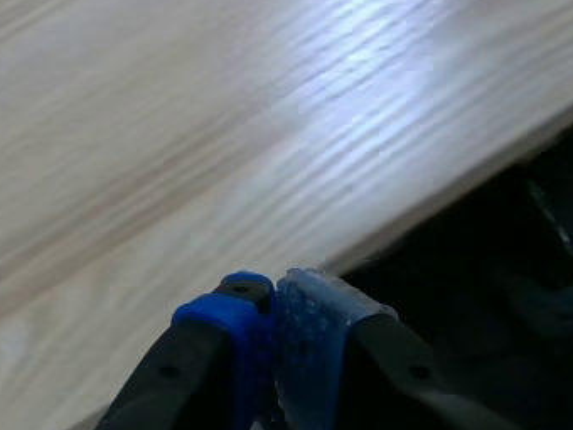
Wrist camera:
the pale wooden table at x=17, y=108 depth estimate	203 millimetres
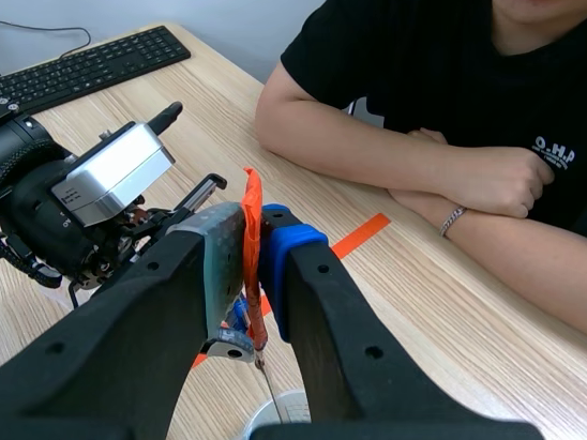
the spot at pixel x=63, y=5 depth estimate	851 millimetres
